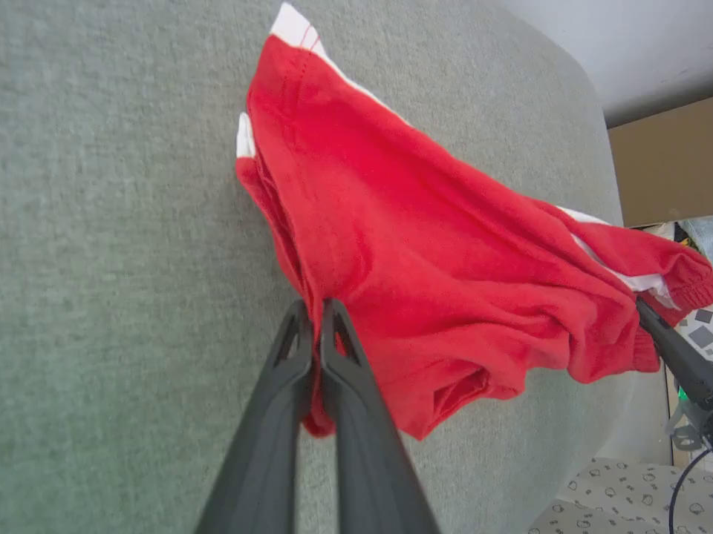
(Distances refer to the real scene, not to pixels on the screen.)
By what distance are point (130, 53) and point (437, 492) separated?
25.6 centimetres

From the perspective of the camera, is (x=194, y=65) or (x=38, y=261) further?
(x=194, y=65)

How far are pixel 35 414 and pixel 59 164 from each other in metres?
0.076

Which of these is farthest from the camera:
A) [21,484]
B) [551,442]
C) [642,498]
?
[642,498]

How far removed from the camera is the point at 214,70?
145 millimetres

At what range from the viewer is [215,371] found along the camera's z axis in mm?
131

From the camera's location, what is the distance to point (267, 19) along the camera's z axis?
16.6cm

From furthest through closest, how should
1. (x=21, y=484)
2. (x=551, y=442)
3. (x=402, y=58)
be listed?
(x=551, y=442)
(x=402, y=58)
(x=21, y=484)

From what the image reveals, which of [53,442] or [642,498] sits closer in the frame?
[53,442]

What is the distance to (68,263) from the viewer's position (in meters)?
0.105

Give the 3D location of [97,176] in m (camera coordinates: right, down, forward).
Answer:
(-0.085, -0.030, 0.113)

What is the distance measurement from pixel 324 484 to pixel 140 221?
13.0cm

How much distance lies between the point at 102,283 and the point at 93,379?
30 millimetres

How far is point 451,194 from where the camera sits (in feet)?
0.618

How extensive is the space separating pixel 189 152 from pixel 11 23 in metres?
0.066

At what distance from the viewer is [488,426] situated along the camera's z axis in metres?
0.246

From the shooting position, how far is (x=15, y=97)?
101 millimetres

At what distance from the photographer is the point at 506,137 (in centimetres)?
29.7

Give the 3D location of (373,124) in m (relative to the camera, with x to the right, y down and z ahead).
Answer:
(0.007, -0.062, 0.159)

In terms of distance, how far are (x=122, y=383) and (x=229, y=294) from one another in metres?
0.045

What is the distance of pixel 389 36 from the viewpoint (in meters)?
0.220

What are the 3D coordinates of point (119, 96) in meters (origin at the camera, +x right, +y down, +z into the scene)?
(-0.083, -0.060, 0.120)

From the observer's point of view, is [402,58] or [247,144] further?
[402,58]
